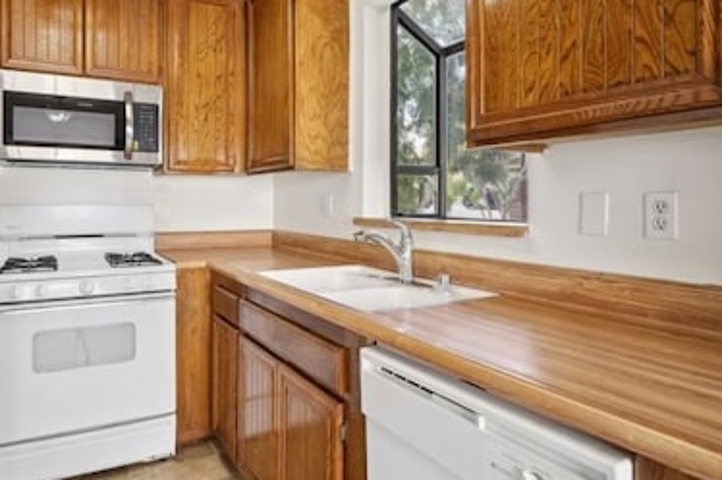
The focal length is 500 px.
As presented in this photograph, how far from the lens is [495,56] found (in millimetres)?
1230

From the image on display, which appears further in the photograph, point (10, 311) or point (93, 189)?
point (93, 189)

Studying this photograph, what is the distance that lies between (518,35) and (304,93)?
1.23 meters

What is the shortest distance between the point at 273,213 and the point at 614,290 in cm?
215

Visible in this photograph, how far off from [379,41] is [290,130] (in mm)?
573

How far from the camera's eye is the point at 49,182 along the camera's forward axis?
2.40 m

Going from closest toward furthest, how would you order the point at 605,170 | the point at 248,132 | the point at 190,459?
the point at 605,170
the point at 190,459
the point at 248,132

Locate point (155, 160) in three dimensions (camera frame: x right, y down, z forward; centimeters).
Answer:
(-107, -41, 242)

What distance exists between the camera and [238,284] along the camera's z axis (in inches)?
81.8

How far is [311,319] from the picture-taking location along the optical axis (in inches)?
59.2

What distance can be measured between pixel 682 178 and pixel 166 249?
2422 mm

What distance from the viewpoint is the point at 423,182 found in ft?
7.25

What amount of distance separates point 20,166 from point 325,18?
169 cm

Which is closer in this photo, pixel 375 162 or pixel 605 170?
pixel 605 170

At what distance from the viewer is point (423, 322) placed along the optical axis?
1.23 m

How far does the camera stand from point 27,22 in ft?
6.83

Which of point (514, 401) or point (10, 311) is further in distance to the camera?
point (10, 311)

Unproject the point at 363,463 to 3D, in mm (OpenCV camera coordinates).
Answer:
(-5, 554, 1312)

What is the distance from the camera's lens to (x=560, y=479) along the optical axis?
2.63 ft

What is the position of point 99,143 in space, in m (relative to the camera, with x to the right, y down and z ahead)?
(-1.28, -0.47, 2.25)

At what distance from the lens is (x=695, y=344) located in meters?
1.13

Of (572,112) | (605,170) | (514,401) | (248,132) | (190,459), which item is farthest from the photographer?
(248,132)

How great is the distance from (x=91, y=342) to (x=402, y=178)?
60.2 inches
